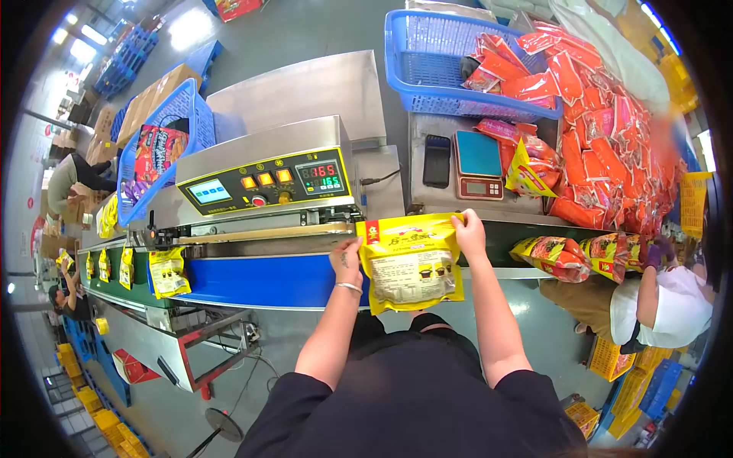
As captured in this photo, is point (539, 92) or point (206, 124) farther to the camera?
point (206, 124)

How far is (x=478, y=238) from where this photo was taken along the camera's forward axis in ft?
1.45

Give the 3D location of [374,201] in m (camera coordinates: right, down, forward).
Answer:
(0.030, -0.095, 0.743)

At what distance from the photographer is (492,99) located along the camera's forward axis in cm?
53.6

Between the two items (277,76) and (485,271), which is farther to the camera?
(277,76)

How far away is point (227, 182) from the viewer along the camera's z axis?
1.318 feet

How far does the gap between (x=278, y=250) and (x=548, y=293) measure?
136.9 centimetres

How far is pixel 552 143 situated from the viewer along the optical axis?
625 millimetres

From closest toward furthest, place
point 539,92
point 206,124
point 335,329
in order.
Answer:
point 335,329 < point 539,92 < point 206,124

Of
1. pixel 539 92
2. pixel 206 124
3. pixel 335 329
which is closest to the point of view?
pixel 335 329

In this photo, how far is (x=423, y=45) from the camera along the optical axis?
676 millimetres

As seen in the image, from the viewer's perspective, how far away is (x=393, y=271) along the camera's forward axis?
0.48m

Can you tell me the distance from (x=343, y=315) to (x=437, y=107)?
2.080 ft

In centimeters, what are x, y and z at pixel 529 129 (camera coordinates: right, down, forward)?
(56.1, -34.7, 59.8)

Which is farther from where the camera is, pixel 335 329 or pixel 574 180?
pixel 574 180

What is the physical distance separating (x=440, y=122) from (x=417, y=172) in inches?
8.36

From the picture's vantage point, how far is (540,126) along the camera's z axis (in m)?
0.60

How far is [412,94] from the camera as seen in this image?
56.8 centimetres

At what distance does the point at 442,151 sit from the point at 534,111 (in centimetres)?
35.4

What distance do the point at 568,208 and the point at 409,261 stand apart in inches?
22.97

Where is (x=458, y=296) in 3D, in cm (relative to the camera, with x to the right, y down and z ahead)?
(21.7, 14.9, 49.8)

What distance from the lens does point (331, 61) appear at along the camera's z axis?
665 millimetres

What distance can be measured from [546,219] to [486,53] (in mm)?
606
